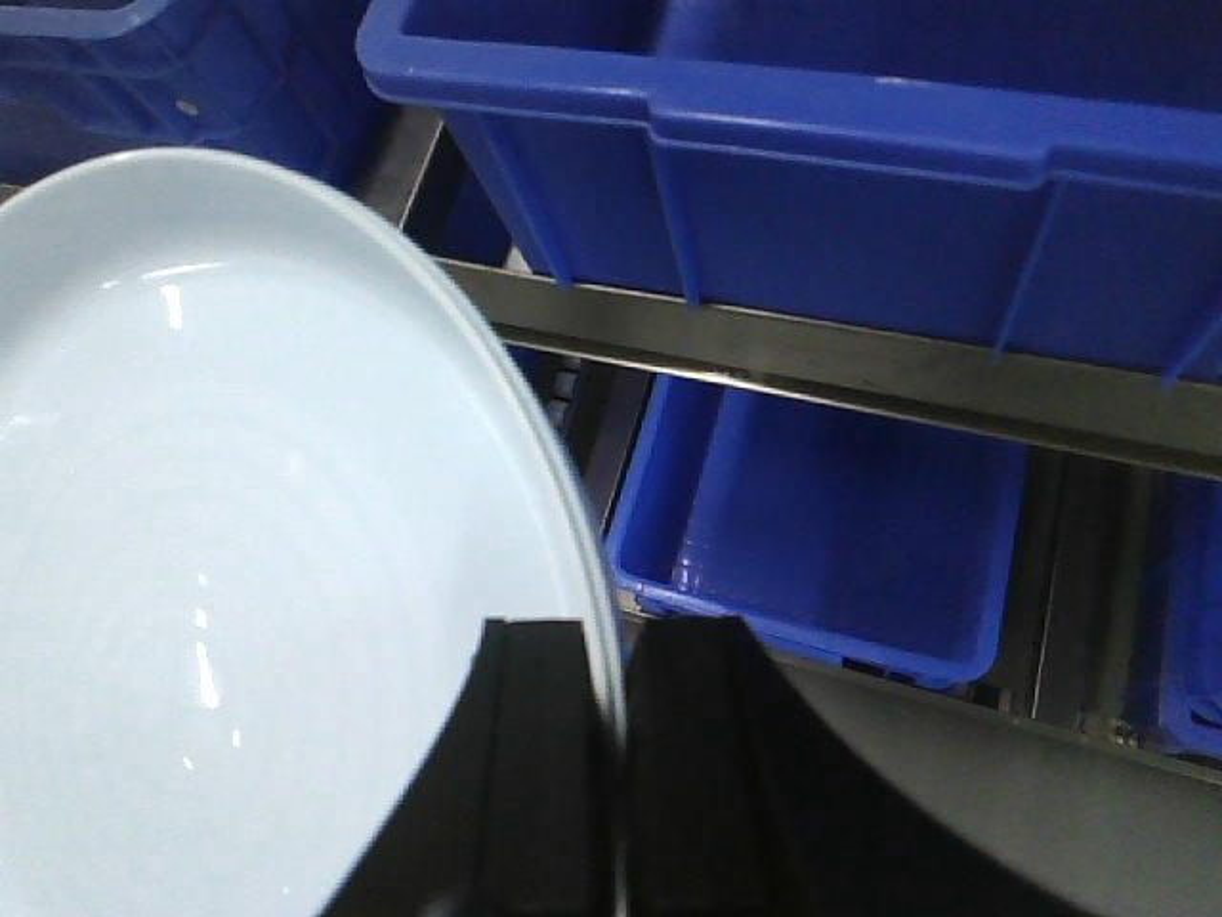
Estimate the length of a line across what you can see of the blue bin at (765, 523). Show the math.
Physical size ~ 37.9 cm
Edges: (621, 495), (1007, 572)
Apparent size = sqrt((1007 - 621)**2 + (572 - 495)**2) = 394 px
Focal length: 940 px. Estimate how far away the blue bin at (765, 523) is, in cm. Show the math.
Distance = focal length * physical size / apparent size = 940 * 37.9 / 394 = 90.4 cm
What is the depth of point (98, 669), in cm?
16.6
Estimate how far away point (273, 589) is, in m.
0.157
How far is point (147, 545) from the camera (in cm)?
16.5
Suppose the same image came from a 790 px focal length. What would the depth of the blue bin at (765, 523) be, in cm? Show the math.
Distance = focal length * physical size / apparent size = 790 * 37.9 / 394 = 76.0 cm
